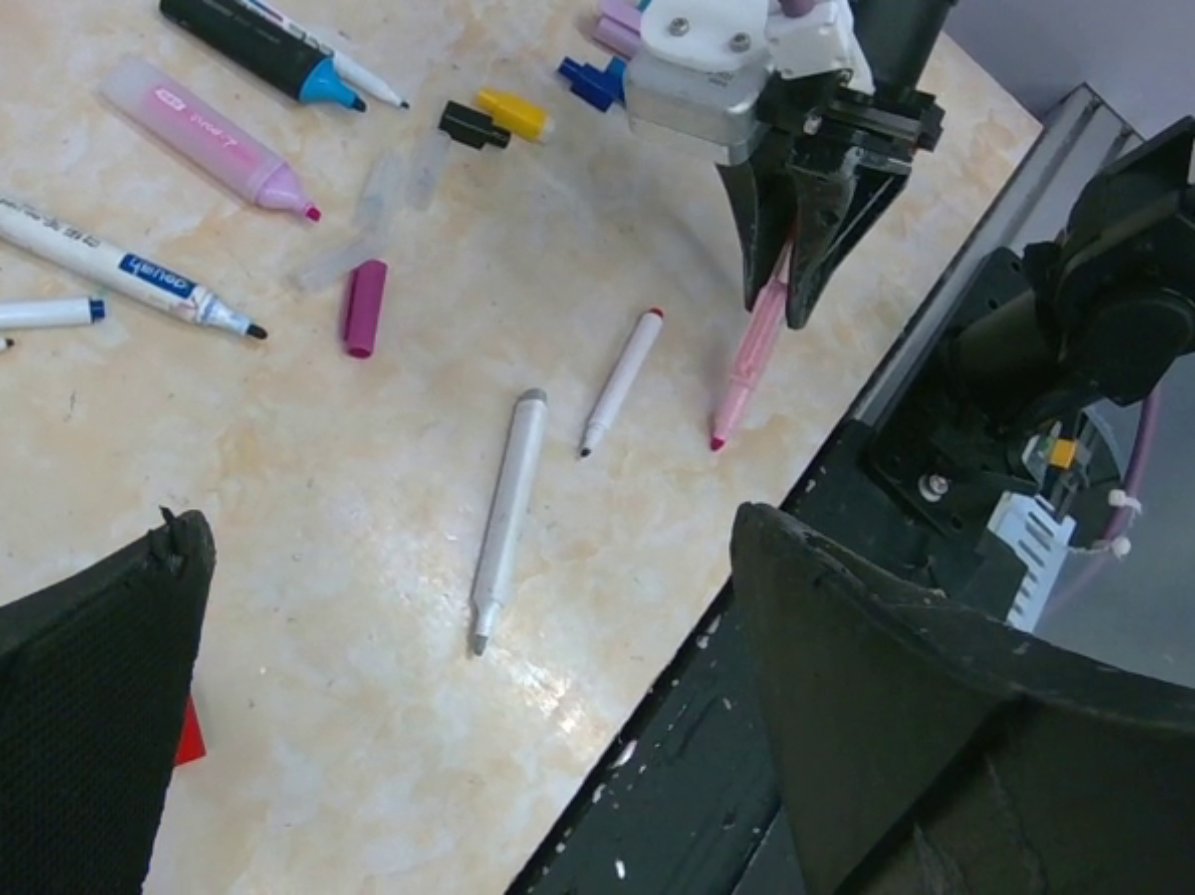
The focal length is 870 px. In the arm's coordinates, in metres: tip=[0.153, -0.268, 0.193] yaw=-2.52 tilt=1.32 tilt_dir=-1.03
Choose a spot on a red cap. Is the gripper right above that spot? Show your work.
Red cap: at (366, 287)
Going straight down, the gripper lands at: (317, 677)
Gap right in the picture ≈ 0.004 m
Gap up in the picture ≈ 0.153 m
Picture right, in the arm's axes = (cos(yaw), sin(yaw)) = (cos(-2.52), sin(-2.52)) = (-0.813, -0.582)
Picture up, in the arm's axes = (-sin(yaw), cos(yaw)) = (0.582, -0.813)
Move = gap right * picture right + gap up * picture up = 0.004 * (-0.813, -0.582) + 0.153 * (0.582, -0.813) = (0.086, -0.127) m
Goal = tip + move = (0.153, -0.268) + (0.086, -0.127) = (0.239, -0.395) m
Distance to move = sqrt(0.086^2 + (-0.127)^2) = 0.153 m
Lined up (within 0.02 m)? 0.153 >= 0.02, so no
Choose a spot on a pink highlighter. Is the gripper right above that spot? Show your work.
Pink highlighter: at (159, 103)
Going straight down, the gripper lands at: (317, 677)
Gap right in the picture ≈ -0.088 m
Gap up in the picture ≈ 0.219 m
Picture right, in the arm's axes = (cos(yaw), sin(yaw)) = (cos(-2.52), sin(-2.52)) = (-0.813, -0.582)
Picture up, in the arm's axes = (-sin(yaw), cos(yaw)) = (0.582, -0.813)
Move = gap right * picture right + gap up * picture up = -0.088 * (-0.813, -0.582) + 0.219 * (0.582, -0.813) = (0.199, -0.127) m
Goal = tip + move = (0.153, -0.268) + (0.199, -0.127) = (0.352, -0.395) m
Distance to move = sqrt(0.199^2 + (-0.127)^2) = 0.236 m
Lined up (within 0.02 m)? 0.236 >= 0.02, so no
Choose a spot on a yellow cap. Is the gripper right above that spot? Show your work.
Yellow cap: at (515, 113)
Going straight down, the gripper lands at: (317, 677)
Gap right in the picture ≈ 0.068 m
Gap up in the picture ≈ 0.264 m
Picture right, in the arm's axes = (cos(yaw), sin(yaw)) = (cos(-2.52), sin(-2.52)) = (-0.813, -0.582)
Picture up, in the arm's axes = (-sin(yaw), cos(yaw)) = (0.582, -0.813)
Move = gap right * picture right + gap up * picture up = 0.068 * (-0.813, -0.582) + 0.264 * (0.582, -0.813) = (0.098, -0.254) m
Goal = tip + move = (0.153, -0.268) + (0.098, -0.254) = (0.251, -0.522) m
Distance to move = sqrt(0.098^2 + (-0.254)^2) = 0.272 m
Lined up (within 0.02 m)? 0.272 >= 0.02, so no
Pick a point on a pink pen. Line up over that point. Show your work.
Pink pen: at (768, 304)
Going straight down, the gripper lands at: (317, 677)
Gap right in the picture ≈ 0.176 m
Gap up in the picture ≈ 0.161 m
Picture right, in the arm's axes = (cos(yaw), sin(yaw)) = (cos(-2.52), sin(-2.52)) = (-0.813, -0.582)
Picture up, in the arm's axes = (-sin(yaw), cos(yaw)) = (0.582, -0.813)
Move = gap right * picture right + gap up * picture up = 0.176 * (-0.813, -0.582) + 0.161 * (0.582, -0.813) = (-0.049, -0.233) m
Goal = tip + move = (0.153, -0.268) + (-0.049, -0.233) = (0.104, -0.501) m
Distance to move = sqrt((-0.049)^2 + (-0.233)^2) = 0.238 m
Already lined up (within 0.02 m)? 0.238 >= 0.02, so no
